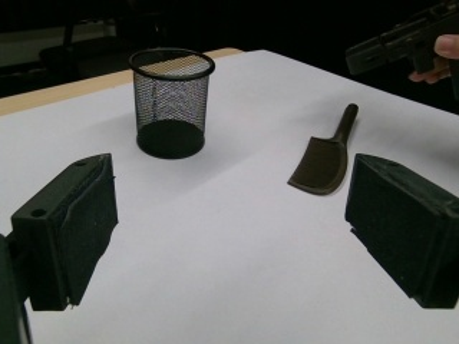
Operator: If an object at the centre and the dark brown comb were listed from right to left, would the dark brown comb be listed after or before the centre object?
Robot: before
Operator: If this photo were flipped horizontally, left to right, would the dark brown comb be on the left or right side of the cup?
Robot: left
